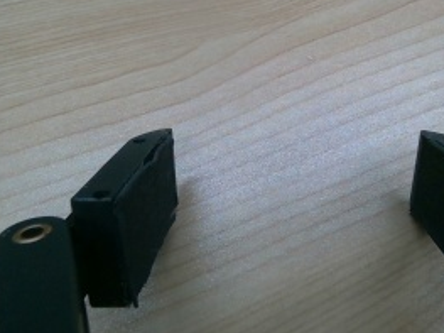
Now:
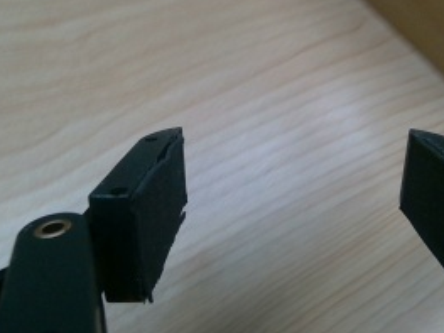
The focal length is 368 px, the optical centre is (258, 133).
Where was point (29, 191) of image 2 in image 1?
[169, 106]
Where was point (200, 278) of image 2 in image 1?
[356, 216]
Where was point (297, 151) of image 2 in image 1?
out of view
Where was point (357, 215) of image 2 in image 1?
out of view
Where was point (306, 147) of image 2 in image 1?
out of view
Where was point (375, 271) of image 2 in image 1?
out of view
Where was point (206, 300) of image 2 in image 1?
[365, 241]
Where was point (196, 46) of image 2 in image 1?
out of view
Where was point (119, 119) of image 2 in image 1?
[257, 40]
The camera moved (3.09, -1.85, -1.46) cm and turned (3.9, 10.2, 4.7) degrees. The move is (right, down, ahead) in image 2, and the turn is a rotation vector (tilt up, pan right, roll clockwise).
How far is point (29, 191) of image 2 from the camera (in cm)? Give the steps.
In image 1: (169, 106)
Lens distortion: small
Without the rotation = (169, 106) rotated by (-3.9, -10.2, -4.7) degrees = (95, 141)
Disparity in x = 95 - 29 = 66 px
Pixels from centre = 95 - 258 = -163 px
Depth = (focal length * move right - pixels from centre * move ahead) / disparity = (368 * 3.09 - (-163) * (-1.46)) / 66 = (1137.12 - 237.98) / 66 = 899.14 / 66 = 13.6 cm
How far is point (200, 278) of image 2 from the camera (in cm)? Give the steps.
In image 1: (356, 216)
Lens distortion: small
Without the rotation = (356, 216) rotated by (-3.9, -10.2, -4.7) degrees = (297, 234)
Disparity in x = 297 - 200 = 97 px
Pixels from centre = 297 - 258 = 39 px
Depth = (focal length * move right - pixels from centre * move ahead) / disparity = (368 * 3.09 - 39 * (-1.46)) / 97 = (1137.12 - (-56.94)) / 97 = 1194.06 / 97 = 12.3 cm
